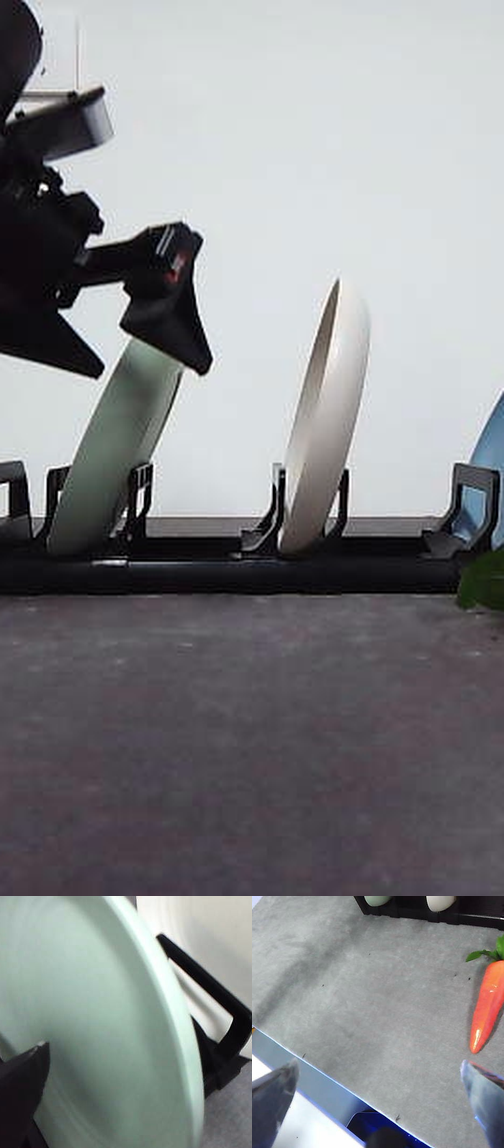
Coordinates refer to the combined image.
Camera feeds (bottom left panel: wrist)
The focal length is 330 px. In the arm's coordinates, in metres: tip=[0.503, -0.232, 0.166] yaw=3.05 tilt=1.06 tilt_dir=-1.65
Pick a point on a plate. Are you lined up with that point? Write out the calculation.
Plate: at (84, 1021)
Spot straight below the gripper: (161, 1051)
Offset right in the image ≈ -0.046 m
Offset up in the image ≈ 0.045 m
Image right, in the arm's axes = (cos(yaw), sin(yaw)) = (cos(3.05), sin(3.05)) = (-0.996, 0.091)
Image up, in the arm's axes = (-sin(yaw), cos(yaw)) = (-0.091, -0.996)
Move = offset right × image right + offset up × image up = -0.046 × (-0.996, 0.091) + 0.045 × (-0.091, -0.996) = (0.042, -0.049) m
Goal = tip + move = (0.503, -0.232) + (0.042, -0.049) = (0.545, -0.281) m
Length of the move = √(0.042² + (-0.049)²) = 0.065 m
Lined up (within 0.02 m)? 0.065 ≥ 0.02, so no
